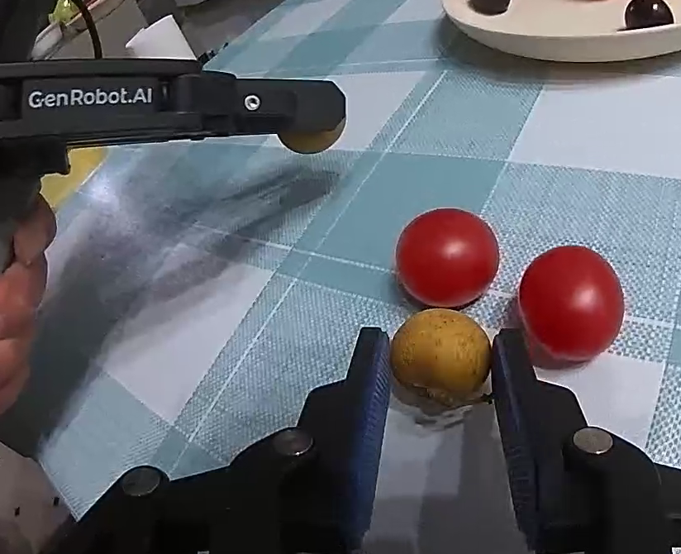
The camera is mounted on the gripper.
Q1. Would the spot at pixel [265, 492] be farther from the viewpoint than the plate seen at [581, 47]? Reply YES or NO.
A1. NO

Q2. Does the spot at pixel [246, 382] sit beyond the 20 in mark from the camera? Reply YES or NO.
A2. NO

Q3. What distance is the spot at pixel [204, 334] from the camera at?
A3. Roughly 0.227 m.

